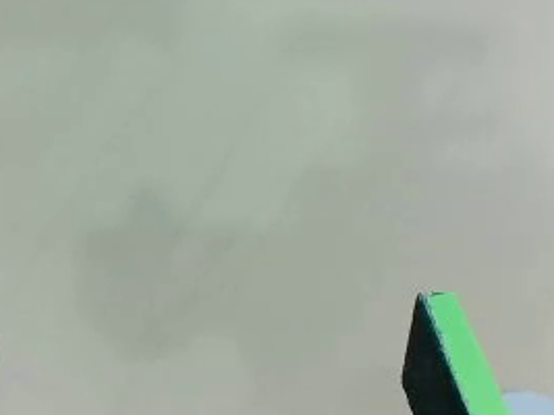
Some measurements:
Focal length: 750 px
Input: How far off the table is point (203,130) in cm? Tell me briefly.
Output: Point (203,130) is 0.0 cm above the table.
